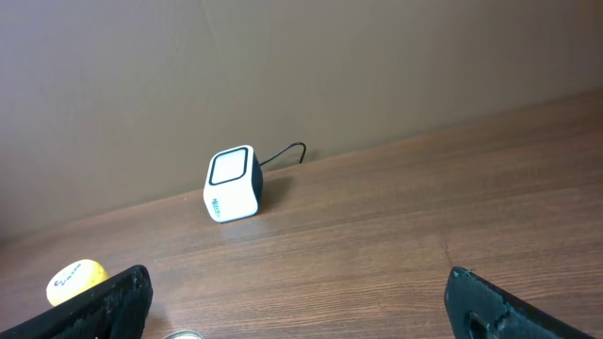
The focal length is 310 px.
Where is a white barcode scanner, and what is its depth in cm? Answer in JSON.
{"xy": [236, 179], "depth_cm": 51.2}
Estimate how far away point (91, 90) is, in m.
0.633
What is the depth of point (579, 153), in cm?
39.5
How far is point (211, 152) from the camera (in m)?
0.675
